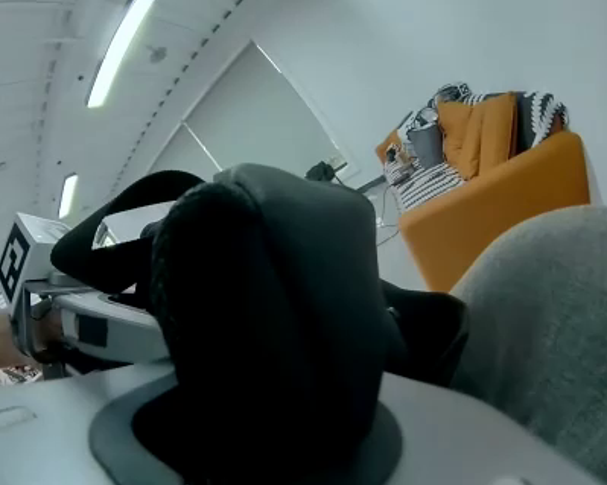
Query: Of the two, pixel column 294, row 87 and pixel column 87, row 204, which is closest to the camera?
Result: pixel column 294, row 87
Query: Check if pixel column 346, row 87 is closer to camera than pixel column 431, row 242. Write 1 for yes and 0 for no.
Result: 0
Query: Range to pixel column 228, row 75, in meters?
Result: 2.73m
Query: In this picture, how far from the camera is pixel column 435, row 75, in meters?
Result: 2.06m
